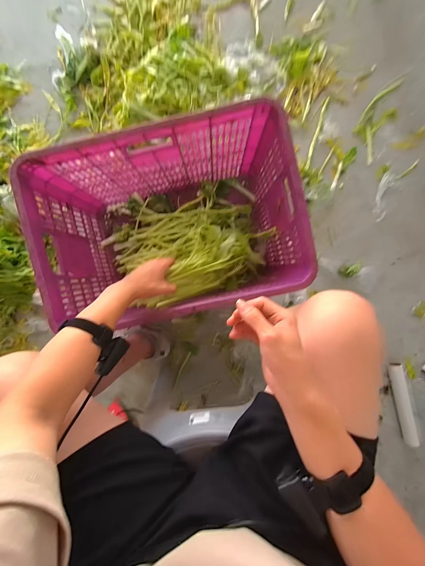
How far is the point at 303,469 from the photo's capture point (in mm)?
310

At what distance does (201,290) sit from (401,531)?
20.53 inches

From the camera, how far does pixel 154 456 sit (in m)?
0.422

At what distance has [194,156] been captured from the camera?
65.6 cm

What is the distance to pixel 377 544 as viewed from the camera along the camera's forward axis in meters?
0.258

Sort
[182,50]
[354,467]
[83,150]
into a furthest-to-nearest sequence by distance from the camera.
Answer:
[182,50]
[83,150]
[354,467]

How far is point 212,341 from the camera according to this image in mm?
908

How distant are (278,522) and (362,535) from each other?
11.0 cm

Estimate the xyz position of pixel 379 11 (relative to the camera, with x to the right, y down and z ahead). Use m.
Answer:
(0.603, -0.981, 0.849)

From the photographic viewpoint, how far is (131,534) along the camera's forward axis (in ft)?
1.125

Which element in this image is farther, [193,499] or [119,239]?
[119,239]

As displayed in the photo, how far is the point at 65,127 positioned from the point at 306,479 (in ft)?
3.985

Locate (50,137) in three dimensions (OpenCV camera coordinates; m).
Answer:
(-0.618, -0.557, 0.900)

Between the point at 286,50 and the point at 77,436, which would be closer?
the point at 77,436

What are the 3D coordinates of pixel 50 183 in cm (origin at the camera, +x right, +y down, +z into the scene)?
(-41.5, -25.6, 60.4)

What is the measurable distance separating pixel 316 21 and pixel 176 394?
1.478m

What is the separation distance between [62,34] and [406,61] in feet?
4.057

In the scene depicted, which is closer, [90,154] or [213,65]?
[90,154]

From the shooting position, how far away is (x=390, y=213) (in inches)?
33.73

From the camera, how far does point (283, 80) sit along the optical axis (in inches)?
33.79

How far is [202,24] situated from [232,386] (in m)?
1.344

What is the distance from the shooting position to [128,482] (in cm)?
38.2

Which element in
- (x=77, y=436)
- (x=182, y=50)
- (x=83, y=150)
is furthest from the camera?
(x=182, y=50)
